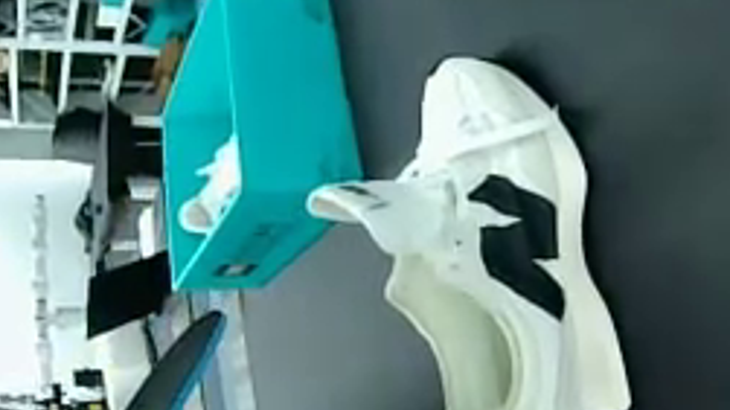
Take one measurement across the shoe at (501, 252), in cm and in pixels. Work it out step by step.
Actual size ~ 13.8 cm
Endpoints: (398, 307), (583, 209)
Size in pixels = sqrt((583 - 398)**2 + (307 - 209)**2) = 209 px
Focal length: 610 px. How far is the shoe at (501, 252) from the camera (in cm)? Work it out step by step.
Distance = focal length * actual size / size in pixels = 610 * 13.8 / 209 = 40.3 cm
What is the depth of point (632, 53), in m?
0.36
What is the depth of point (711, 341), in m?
0.31
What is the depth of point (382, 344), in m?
0.62
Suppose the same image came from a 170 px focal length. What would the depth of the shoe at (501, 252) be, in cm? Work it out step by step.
Distance = focal length * actual size / size in pixels = 170 * 13.8 / 209 = 11.2 cm
